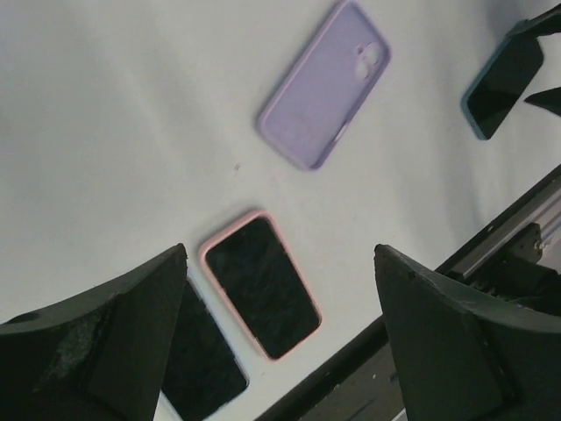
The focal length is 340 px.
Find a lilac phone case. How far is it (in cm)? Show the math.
Location: (304, 118)
Opposite edges: (282, 153), (370, 21)
Span in pixels = sqrt((370 - 282)^2 + (153 - 21)^2) = 159 px
True span: about 15.1 cm
Depth = focal length * true span / span in pixels = 340 * 15.1 / 159 = 32.3 cm
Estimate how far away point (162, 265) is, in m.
0.121
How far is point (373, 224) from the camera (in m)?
0.381
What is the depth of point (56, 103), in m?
0.228
